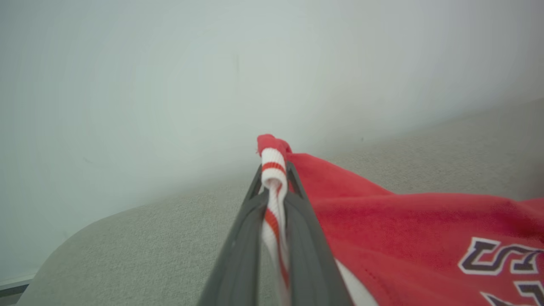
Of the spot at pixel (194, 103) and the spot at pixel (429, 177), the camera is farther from the spot at pixel (194, 103).
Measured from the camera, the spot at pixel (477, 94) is 0.459 m away.
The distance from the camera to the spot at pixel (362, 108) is 0.428 m.
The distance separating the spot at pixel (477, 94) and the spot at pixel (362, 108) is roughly 0.296 m.
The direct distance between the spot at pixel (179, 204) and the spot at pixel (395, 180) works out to 0.301 m.
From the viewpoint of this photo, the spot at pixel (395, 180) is 0.261 m away.
